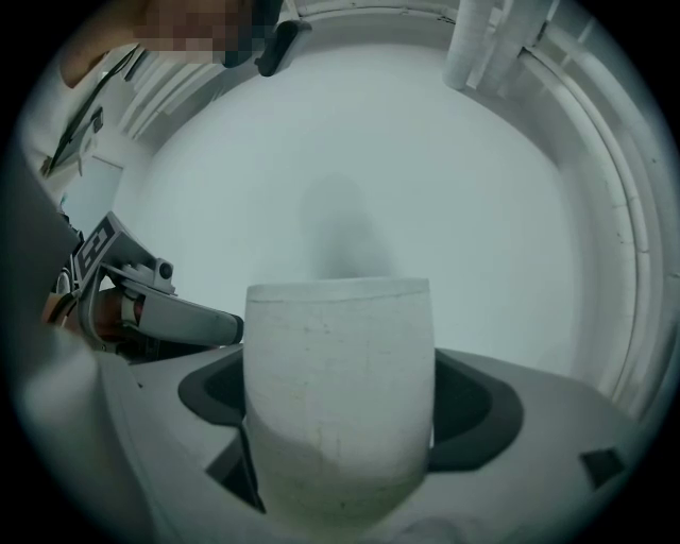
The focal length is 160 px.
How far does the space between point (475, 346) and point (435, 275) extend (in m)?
0.291

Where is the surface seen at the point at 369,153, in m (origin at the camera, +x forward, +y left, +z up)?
(0.493, -0.102, 0.404)

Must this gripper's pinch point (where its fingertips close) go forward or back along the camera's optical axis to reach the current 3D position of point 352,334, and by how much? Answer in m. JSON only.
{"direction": "back", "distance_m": 0.052}

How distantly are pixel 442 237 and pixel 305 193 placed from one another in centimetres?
47.2

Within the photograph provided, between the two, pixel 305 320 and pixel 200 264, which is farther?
pixel 200 264

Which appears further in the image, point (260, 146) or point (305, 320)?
point (260, 146)

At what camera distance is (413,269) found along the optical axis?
460 mm

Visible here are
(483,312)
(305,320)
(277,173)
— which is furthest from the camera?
(277,173)

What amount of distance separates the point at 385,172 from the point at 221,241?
0.672 meters

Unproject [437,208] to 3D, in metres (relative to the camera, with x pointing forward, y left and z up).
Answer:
(0.453, -0.311, 0.190)

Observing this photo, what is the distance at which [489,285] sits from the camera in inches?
16.26

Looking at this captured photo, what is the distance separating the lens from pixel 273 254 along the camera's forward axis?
522 mm

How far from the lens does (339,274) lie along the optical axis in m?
0.490

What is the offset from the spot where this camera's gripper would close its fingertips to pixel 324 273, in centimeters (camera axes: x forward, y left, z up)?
(39.0, 4.2, 3.5)

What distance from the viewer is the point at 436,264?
44.9cm

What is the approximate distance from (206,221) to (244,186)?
0.810 ft

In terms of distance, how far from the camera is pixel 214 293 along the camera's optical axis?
0.554m

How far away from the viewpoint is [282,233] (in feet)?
1.709

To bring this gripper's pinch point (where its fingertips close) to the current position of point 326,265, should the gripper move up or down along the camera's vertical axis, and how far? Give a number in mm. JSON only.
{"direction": "up", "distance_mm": 62}

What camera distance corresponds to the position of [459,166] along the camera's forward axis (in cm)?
44.1

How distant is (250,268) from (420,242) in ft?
1.898

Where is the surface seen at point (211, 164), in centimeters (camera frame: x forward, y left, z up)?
(61.2, 66.5, 53.8)

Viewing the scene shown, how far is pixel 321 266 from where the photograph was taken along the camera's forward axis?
1.634 ft

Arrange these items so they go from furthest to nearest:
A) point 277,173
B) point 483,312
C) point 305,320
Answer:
point 277,173
point 483,312
point 305,320

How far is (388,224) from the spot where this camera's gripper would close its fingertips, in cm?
44.3

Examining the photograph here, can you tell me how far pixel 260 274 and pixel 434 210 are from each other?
616 millimetres
